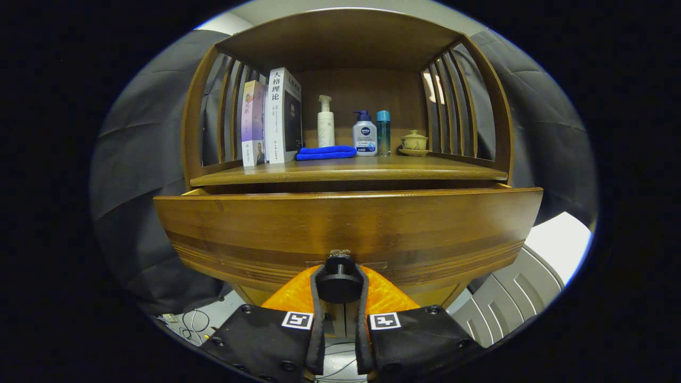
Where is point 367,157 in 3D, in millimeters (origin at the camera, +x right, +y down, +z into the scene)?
(53, -111, 394)

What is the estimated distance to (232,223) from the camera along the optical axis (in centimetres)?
15.1

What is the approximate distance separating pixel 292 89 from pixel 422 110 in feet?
1.303

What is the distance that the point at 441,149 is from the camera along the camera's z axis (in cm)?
40.5

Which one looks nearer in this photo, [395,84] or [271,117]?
[271,117]

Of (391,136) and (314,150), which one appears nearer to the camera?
(314,150)

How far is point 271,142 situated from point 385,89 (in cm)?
40.6

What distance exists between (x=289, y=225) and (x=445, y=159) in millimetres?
389

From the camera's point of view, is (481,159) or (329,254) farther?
(481,159)

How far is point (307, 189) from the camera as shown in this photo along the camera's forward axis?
208 mm

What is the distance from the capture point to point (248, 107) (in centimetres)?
27.8

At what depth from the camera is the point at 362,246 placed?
14.9 cm

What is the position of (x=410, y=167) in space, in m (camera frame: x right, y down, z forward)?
(0.088, -0.048, 0.220)

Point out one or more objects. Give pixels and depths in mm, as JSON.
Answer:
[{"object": "drawer", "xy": [346, 229], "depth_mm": 145}, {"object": "bench", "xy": [346, 171], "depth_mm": 202}]

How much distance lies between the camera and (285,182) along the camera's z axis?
20.8 centimetres

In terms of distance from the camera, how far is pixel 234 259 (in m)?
0.166

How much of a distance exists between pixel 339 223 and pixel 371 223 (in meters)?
0.026

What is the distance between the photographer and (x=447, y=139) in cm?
37.4
